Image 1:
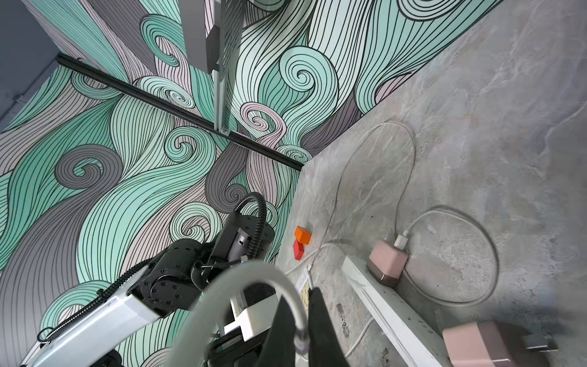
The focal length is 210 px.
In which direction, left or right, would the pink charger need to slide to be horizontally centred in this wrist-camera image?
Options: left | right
left

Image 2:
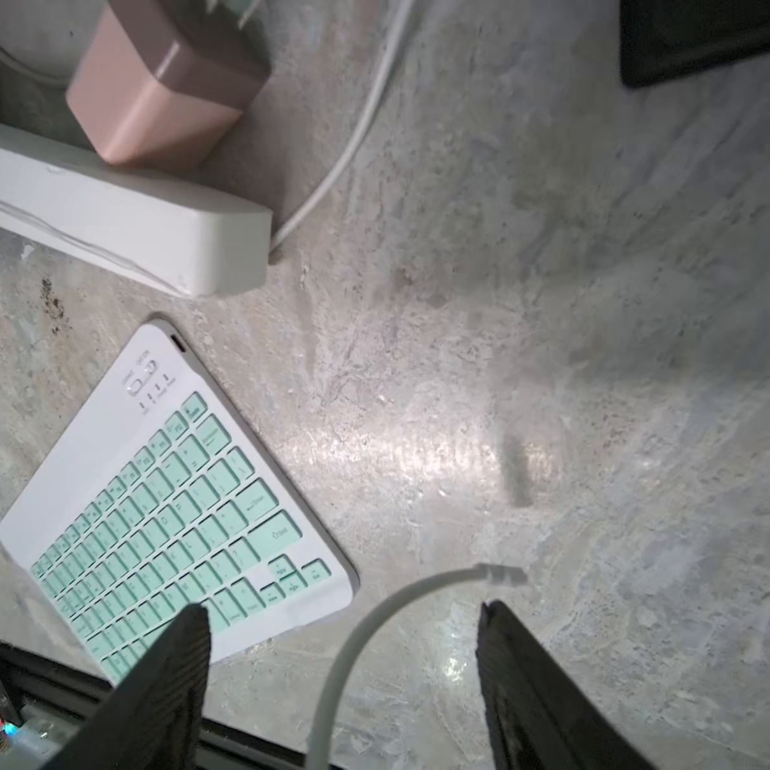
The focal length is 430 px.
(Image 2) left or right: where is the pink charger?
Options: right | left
left

